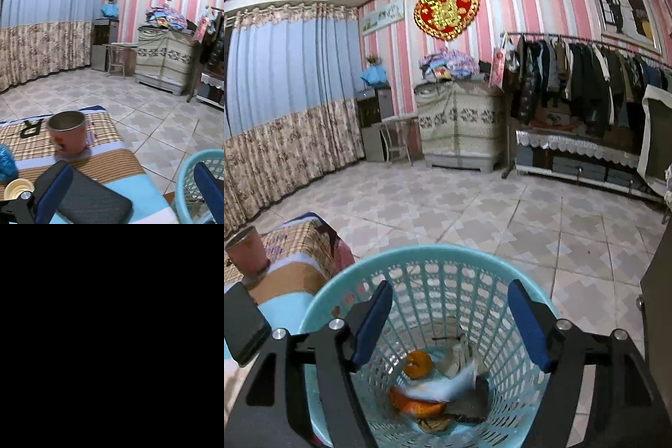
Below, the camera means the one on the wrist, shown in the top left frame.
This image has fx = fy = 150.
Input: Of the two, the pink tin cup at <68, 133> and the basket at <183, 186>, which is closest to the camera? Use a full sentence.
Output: Between the pink tin cup at <68, 133> and the basket at <183, 186>, the lens is nearest to the basket.
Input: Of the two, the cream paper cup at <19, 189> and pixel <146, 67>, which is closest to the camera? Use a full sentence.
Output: Between the cream paper cup at <19, 189> and pixel <146, 67>, the lens is nearest to the cream paper cup at <19, 189>.
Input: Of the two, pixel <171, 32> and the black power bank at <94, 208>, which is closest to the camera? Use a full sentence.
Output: Between pixel <171, 32> and the black power bank at <94, 208>, the lens is nearest to the black power bank at <94, 208>.
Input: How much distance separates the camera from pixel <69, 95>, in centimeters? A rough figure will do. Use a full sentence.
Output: The depth of pixel <69, 95> is 173 centimeters.
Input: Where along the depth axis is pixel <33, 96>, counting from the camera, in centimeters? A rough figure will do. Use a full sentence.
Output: Pixel <33, 96> is at a depth of 171 centimeters.
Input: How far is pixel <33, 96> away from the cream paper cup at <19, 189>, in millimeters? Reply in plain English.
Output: Straight-line distance, pixel <33, 96> to the cream paper cup at <19, 189>: 1766 millimeters.
